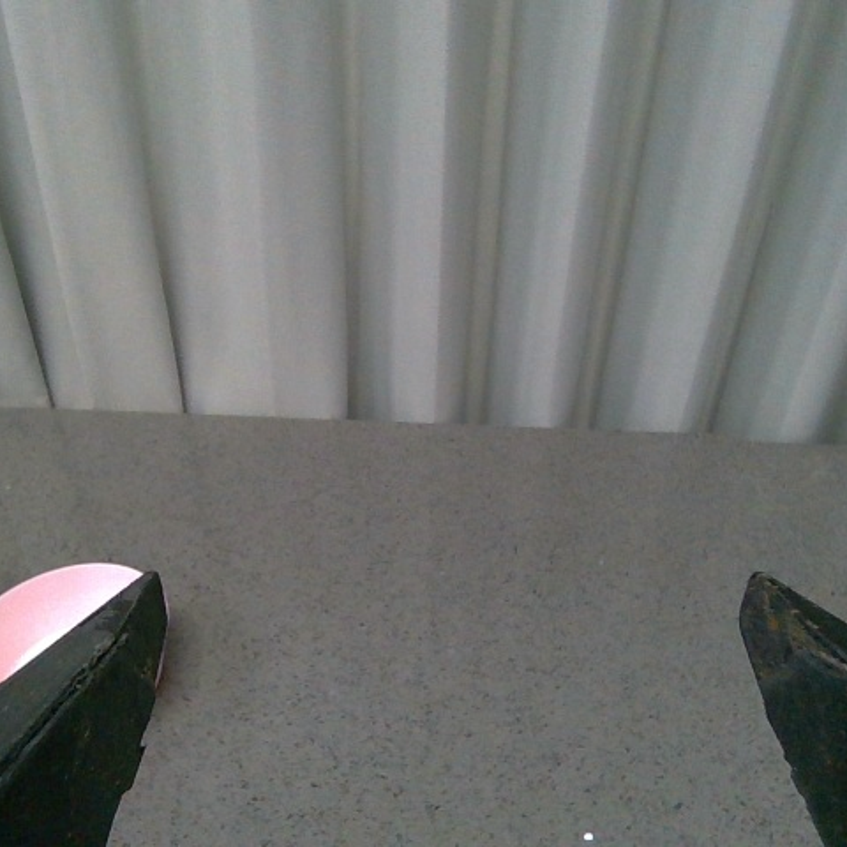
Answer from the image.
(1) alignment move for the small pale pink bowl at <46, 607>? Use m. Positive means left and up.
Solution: [0.229, -0.260]
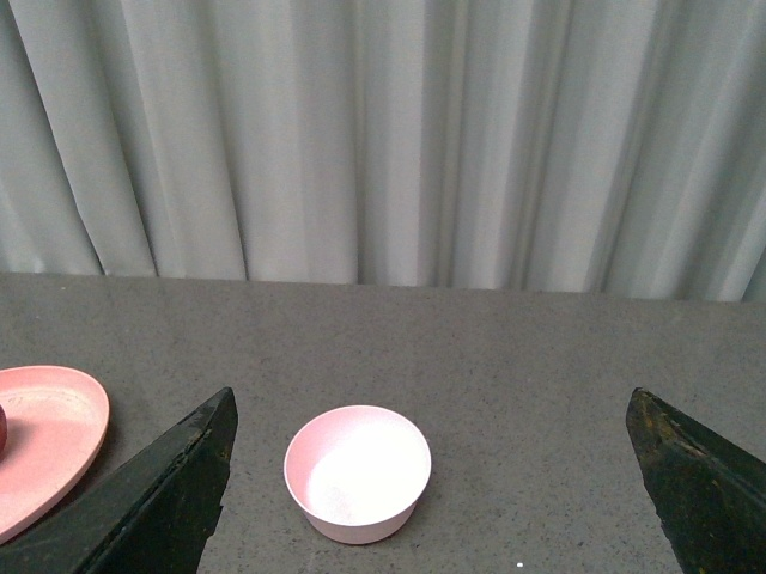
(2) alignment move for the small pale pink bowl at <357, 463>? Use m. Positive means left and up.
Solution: [0.033, -0.290]
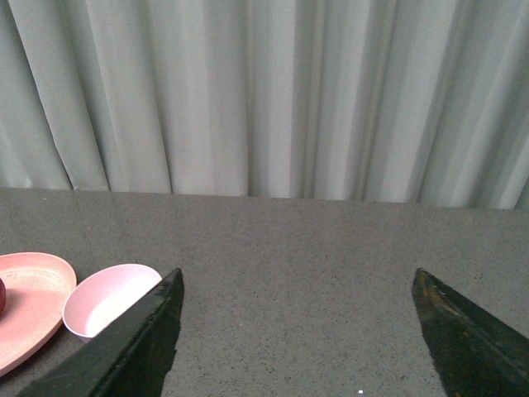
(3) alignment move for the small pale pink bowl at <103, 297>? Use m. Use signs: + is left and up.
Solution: [0.234, -0.273]
